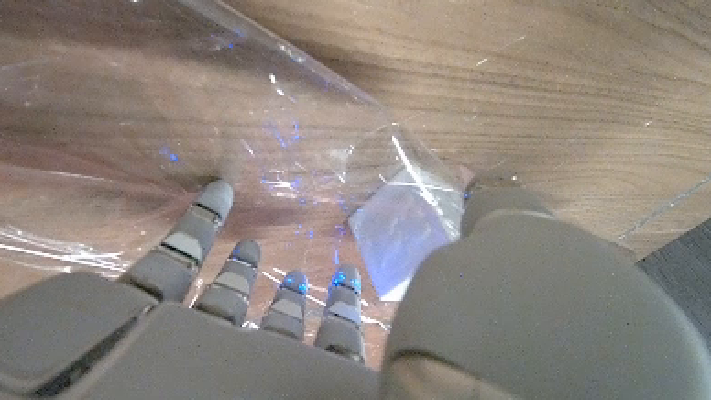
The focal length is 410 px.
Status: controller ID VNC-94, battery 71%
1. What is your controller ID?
VNC-94
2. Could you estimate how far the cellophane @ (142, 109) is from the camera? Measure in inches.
4.8
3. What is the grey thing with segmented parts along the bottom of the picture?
It is your robotic hand, with its fingers and thumb in view.
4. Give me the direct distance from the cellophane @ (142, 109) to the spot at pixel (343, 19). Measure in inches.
2.8
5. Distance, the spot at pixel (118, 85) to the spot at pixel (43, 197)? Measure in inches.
2.0
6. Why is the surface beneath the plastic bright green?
It isn't green; it's brown with wood grain.
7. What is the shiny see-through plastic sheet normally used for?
It is normally used for wrapping or covering things.
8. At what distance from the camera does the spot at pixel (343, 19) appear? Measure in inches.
5.6
